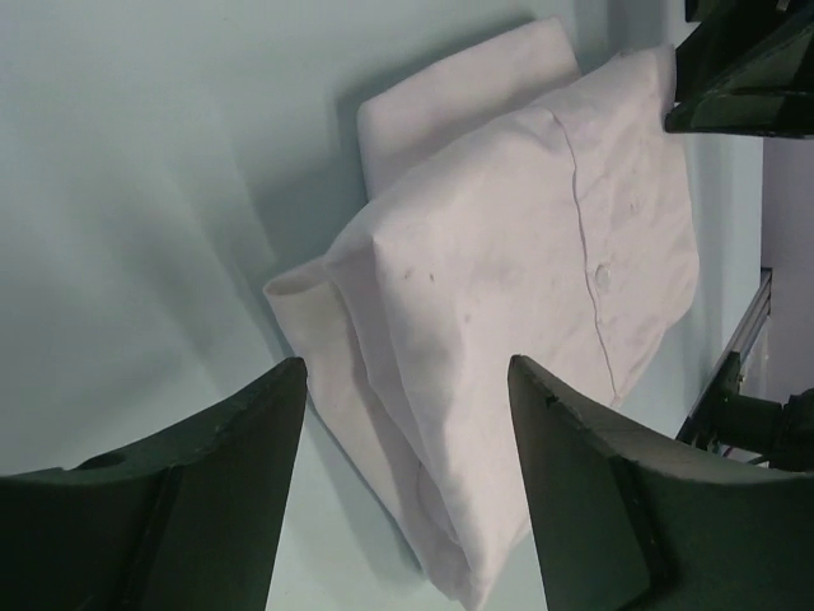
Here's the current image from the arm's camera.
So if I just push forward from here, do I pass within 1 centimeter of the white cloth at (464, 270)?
No.
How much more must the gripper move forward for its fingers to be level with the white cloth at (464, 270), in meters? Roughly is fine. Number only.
0.04
